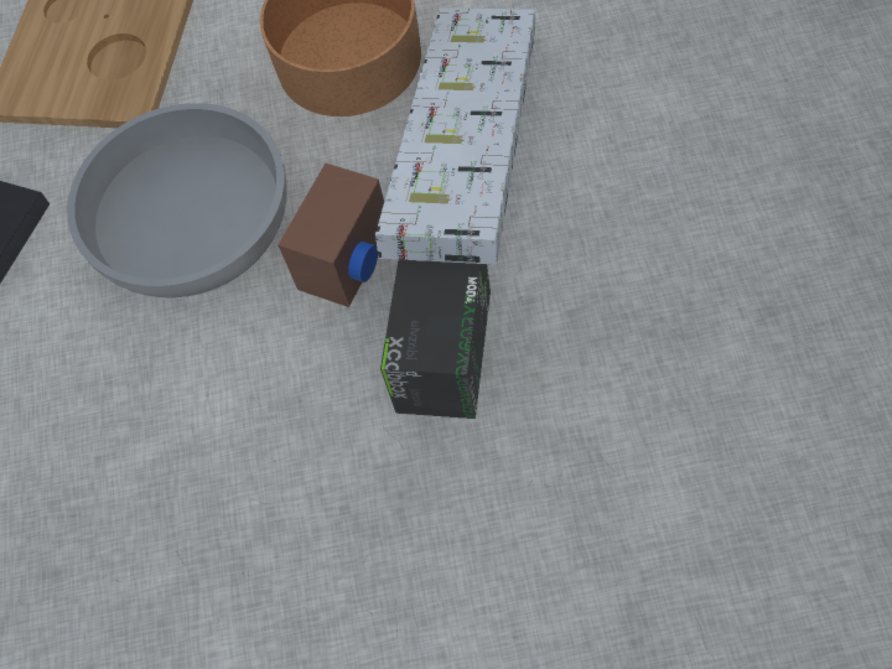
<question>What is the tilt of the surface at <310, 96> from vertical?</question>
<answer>around 2°</answer>
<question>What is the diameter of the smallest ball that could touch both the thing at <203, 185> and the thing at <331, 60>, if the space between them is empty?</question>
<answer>around 4 centimetres</answer>
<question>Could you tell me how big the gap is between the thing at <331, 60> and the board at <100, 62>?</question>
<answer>around 8 centimetres</answer>
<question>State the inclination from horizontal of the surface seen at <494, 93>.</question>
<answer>around 16°</answer>
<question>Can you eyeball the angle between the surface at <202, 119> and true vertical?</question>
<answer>around 8°</answer>
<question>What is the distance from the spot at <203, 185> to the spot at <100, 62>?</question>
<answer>around 15 centimetres</answer>
